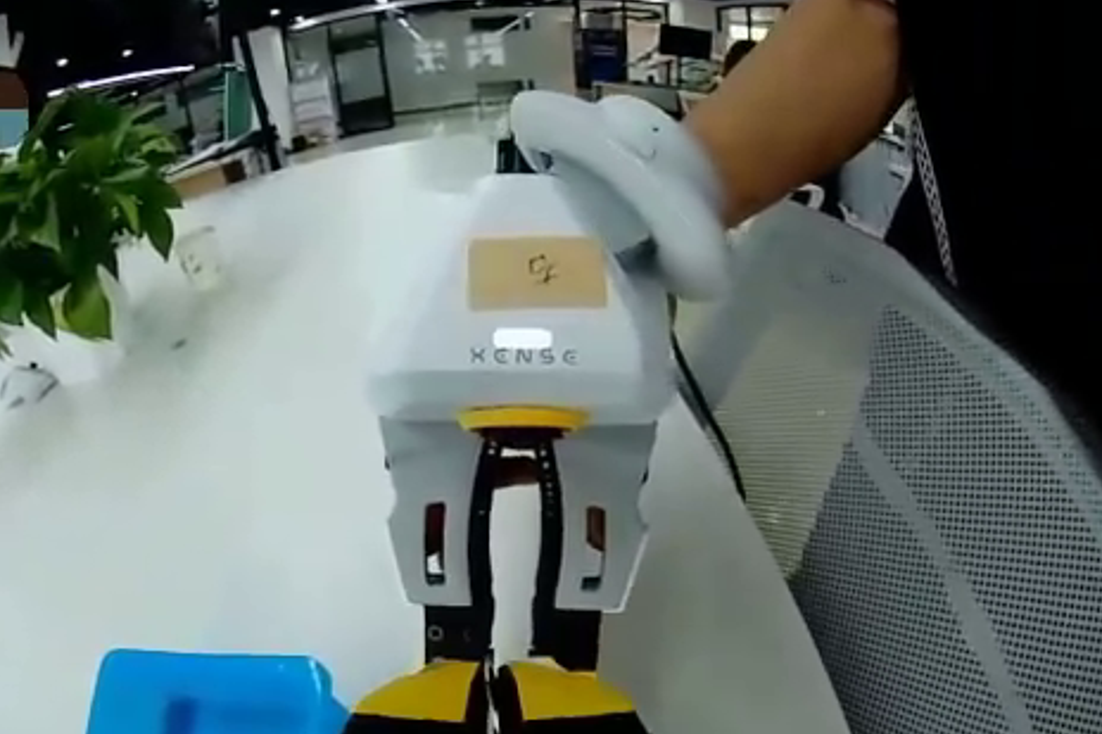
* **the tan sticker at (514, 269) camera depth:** 8.9 centimeters.
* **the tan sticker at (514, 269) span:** 2.5 centimeters.
